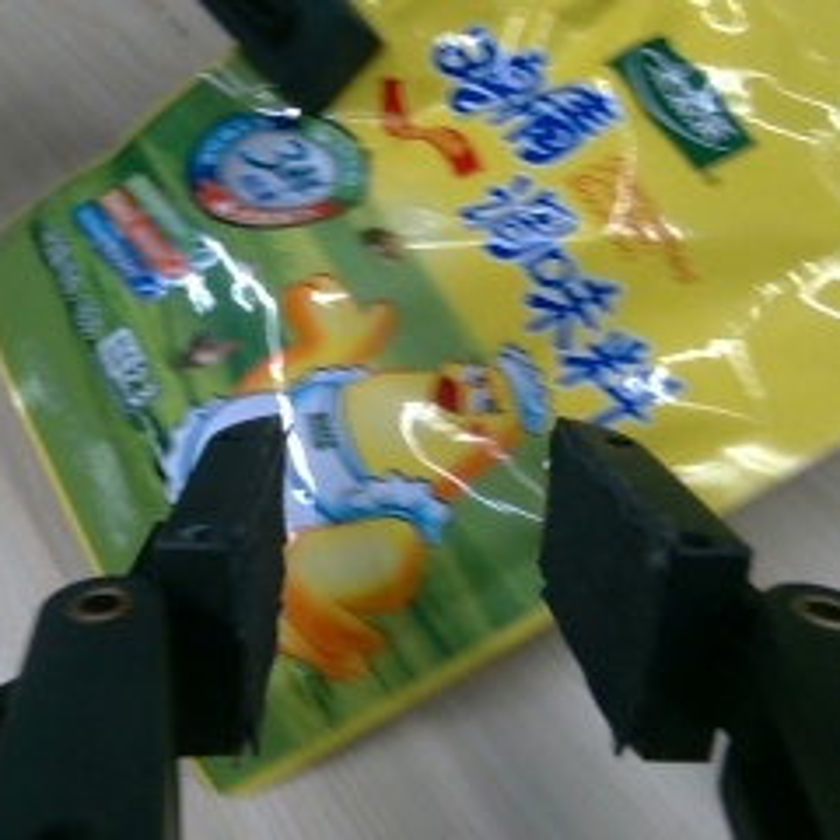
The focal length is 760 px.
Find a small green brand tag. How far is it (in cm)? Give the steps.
Location: (673, 103)
Endpoints: (656, 121), (709, 82)
Apparent span = sqrt((709 - 656)^2 + (121 - 82)^2) = 66 px
Real span ≈ 1.4 cm
Distance from the camera = focal length * real span / apparent span = 760 * 1.4 / 66 = 16.1 cm
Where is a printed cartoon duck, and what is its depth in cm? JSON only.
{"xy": [372, 435], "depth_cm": 15.2}
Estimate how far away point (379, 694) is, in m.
0.149
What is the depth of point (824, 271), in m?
0.145
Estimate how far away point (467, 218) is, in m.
0.158
